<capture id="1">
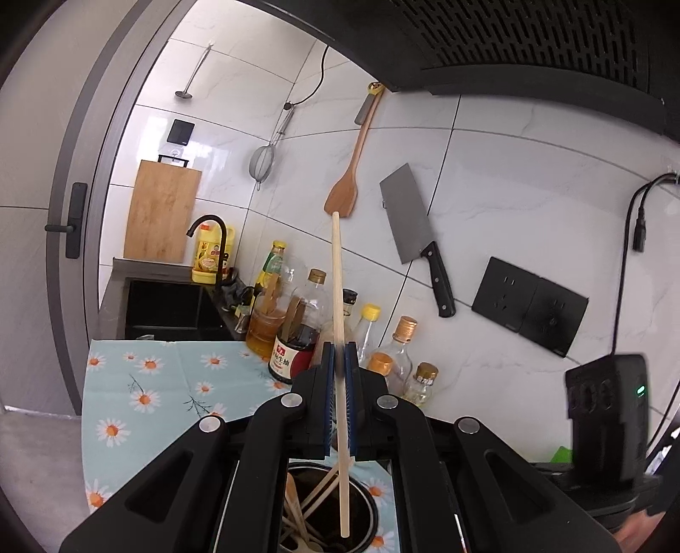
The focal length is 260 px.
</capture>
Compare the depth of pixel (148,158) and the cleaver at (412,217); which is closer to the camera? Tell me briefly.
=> The cleaver at (412,217).
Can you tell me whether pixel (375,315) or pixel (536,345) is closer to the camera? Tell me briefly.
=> Pixel (536,345), by the look of it.
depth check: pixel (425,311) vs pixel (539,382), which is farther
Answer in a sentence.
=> I'd go with pixel (425,311).
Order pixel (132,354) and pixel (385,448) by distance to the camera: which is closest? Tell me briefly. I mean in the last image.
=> Looks like pixel (385,448).
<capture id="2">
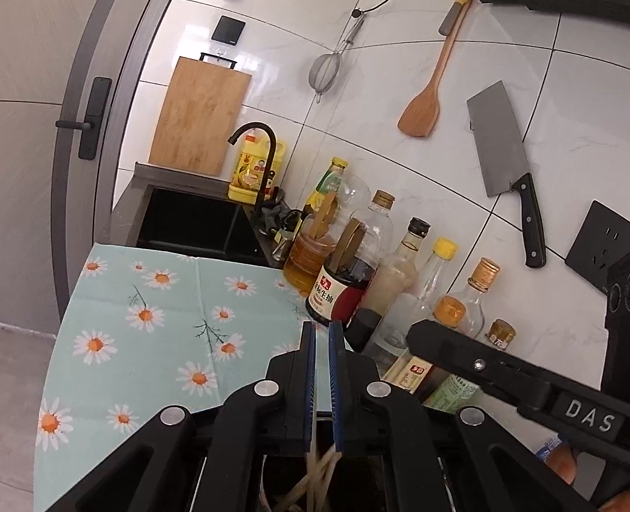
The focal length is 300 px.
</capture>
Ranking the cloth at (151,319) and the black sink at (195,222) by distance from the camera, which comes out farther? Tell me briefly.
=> The black sink, by depth.
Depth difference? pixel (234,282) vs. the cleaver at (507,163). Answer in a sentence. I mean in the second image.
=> I'd say 21.9 cm.
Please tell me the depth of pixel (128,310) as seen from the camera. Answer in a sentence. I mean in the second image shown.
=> I'd estimate 38.3 cm.
